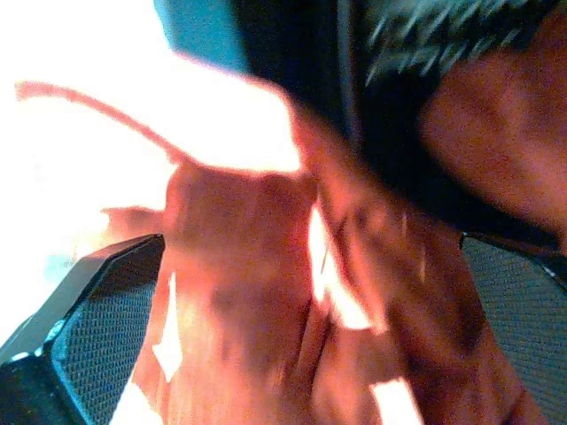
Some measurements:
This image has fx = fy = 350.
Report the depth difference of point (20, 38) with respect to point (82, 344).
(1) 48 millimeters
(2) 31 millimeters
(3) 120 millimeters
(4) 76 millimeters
(4)

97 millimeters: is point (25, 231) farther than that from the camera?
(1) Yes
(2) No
(1)

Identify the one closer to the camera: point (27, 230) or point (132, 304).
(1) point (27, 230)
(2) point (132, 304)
(2)

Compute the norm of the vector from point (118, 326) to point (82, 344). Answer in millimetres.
14 millimeters.

